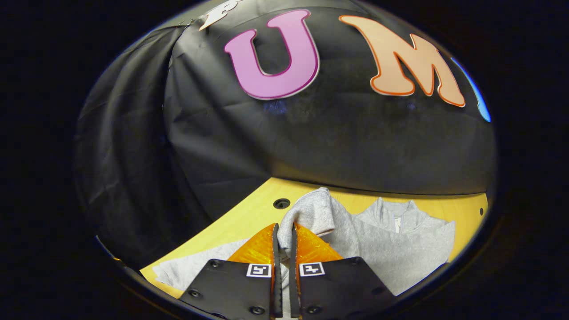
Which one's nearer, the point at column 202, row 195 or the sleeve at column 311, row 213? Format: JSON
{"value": "sleeve at column 311, row 213"}
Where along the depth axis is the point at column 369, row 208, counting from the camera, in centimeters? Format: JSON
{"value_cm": 31.5}
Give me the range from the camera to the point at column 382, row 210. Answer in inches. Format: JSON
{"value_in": 11.5}
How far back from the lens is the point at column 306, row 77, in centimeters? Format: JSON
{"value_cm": 30.3}
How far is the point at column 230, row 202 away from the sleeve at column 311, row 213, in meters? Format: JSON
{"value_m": 0.519}
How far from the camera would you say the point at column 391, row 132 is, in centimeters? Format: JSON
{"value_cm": 28.4}
